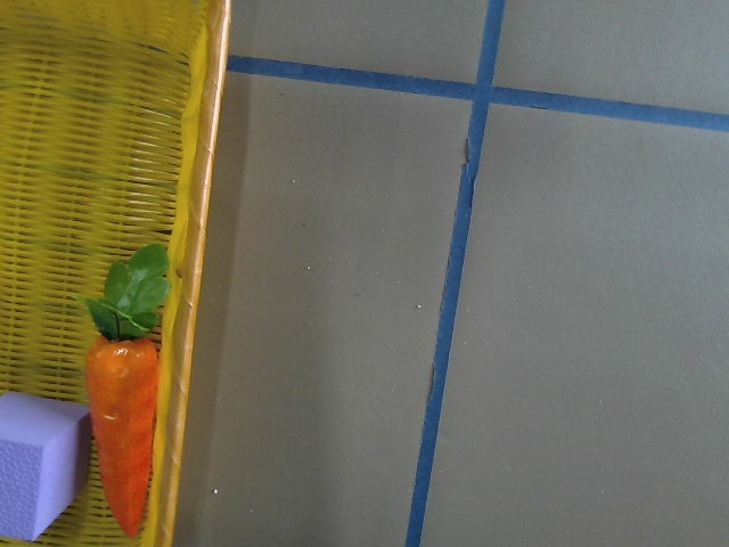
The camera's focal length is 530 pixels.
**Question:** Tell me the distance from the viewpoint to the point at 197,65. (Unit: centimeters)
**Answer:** 30.1 centimeters

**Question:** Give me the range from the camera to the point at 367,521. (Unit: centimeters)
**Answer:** 37.0 centimeters

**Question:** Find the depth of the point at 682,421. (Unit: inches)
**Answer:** 13.9 inches

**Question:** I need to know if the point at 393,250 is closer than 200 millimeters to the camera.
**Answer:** nope

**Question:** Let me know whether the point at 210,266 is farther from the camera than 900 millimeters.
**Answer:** nope

